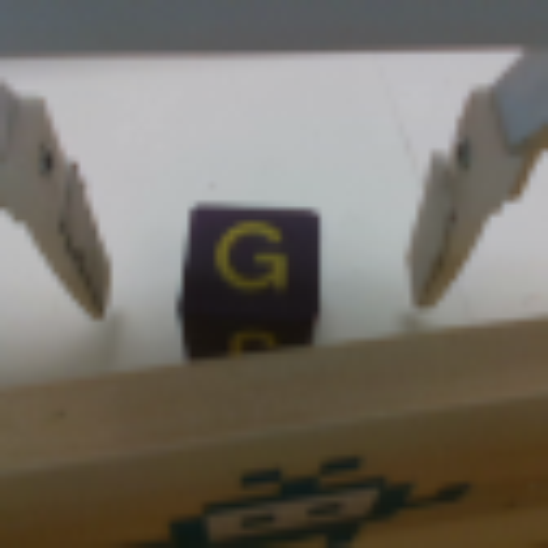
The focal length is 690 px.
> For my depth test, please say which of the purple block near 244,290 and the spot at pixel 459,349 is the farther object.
The purple block near 244,290.
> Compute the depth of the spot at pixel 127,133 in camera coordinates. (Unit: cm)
22.4 centimeters.
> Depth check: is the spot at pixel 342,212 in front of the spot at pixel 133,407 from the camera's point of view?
Nope.
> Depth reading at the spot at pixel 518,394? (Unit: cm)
12.3 centimeters.
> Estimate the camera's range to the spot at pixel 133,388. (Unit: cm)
11.9 centimeters.
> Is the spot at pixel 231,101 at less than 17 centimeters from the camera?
Nope.
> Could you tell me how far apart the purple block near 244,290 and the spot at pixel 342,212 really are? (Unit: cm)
6.7 centimeters.
